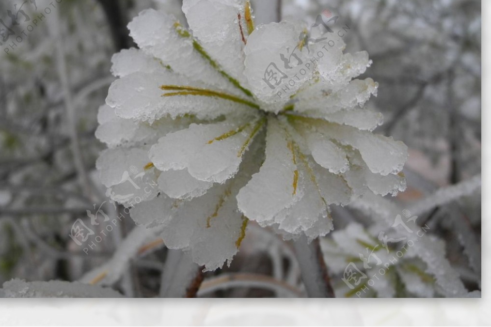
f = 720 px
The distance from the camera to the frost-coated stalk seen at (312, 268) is 356 millimeters.
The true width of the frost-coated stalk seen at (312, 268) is 13 millimeters.
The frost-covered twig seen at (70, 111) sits 570 millimeters from the camera.
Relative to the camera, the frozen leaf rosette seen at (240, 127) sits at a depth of 317 millimeters.
